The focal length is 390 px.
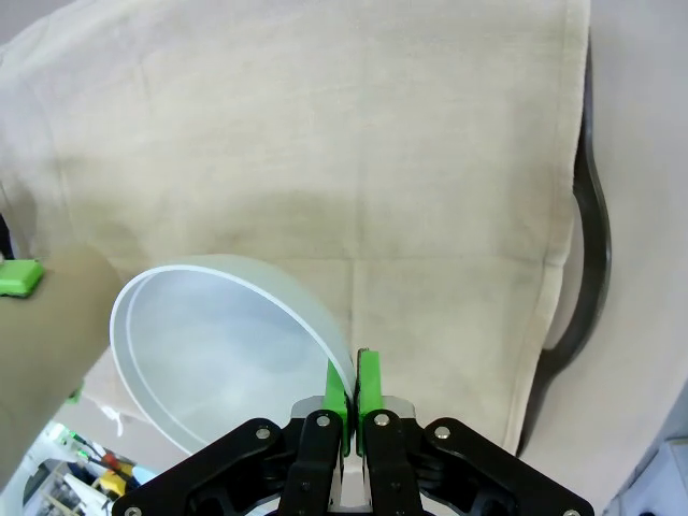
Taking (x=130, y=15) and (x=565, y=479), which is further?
(x=565, y=479)

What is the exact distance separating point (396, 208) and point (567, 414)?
0.589 ft

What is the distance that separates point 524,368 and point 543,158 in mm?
111

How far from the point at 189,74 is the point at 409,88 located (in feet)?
0.367

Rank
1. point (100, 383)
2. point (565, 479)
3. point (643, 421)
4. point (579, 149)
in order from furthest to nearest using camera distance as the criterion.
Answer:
point (100, 383) → point (565, 479) → point (643, 421) → point (579, 149)

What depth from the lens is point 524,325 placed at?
7.35 inches

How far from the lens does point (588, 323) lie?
150 mm

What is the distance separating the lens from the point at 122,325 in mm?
148

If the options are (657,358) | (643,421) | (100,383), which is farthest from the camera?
(100,383)

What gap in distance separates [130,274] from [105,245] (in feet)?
0.093

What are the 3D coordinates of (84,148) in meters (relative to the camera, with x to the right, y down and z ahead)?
(-0.172, -0.077, 0.208)

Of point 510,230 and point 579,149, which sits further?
point 510,230

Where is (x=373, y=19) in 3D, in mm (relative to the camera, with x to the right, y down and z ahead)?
(12, -107, 146)

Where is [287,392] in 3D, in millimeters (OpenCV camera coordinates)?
(-27, 58, 171)

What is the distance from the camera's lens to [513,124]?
5.99 inches

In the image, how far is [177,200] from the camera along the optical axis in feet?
0.682

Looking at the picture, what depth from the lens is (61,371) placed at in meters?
0.152

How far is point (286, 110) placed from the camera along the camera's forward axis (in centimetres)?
17.3

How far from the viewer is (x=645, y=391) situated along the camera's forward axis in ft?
0.643

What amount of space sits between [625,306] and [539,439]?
0.115 m

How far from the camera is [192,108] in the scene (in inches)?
7.16

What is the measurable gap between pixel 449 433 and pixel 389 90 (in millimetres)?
138

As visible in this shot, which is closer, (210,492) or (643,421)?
(210,492)
